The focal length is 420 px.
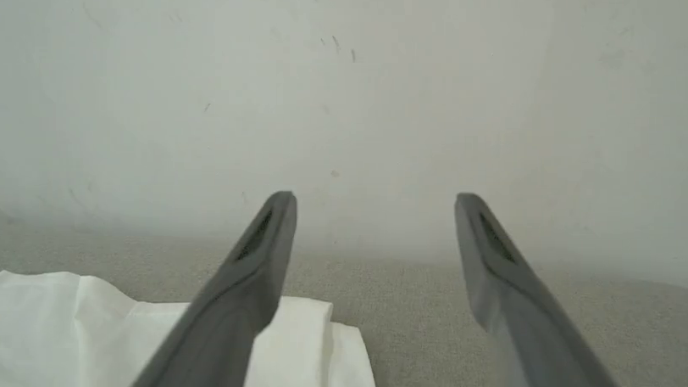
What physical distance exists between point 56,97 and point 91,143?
0.228 feet

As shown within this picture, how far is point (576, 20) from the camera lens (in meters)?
0.364

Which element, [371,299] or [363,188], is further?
[363,188]

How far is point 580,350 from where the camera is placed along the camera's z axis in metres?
0.067

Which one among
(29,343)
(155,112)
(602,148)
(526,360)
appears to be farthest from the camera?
(155,112)

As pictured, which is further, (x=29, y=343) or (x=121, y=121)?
(x=121, y=121)

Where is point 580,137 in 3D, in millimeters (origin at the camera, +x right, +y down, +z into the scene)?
(255, -60, 430)

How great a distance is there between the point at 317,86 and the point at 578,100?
0.909 feet

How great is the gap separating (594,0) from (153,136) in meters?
0.519

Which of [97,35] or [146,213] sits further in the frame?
[146,213]

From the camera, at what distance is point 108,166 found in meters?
0.589

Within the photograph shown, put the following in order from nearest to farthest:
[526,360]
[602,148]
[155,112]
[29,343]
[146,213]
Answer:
1. [526,360]
2. [29,343]
3. [602,148]
4. [155,112]
5. [146,213]

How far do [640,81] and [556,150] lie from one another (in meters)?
0.107

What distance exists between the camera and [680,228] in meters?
0.469

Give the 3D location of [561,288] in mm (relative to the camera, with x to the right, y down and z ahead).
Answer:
(220, 97, 421)

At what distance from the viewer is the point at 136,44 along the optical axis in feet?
1.553

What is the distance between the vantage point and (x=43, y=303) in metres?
0.385

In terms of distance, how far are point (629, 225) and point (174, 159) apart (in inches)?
22.56

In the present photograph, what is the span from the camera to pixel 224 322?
0.252ft

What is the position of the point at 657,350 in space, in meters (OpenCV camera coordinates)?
(0.269, 0.136, 0.350)

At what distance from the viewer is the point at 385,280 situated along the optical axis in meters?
0.431

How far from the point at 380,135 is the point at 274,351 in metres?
0.253

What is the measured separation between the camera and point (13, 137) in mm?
593
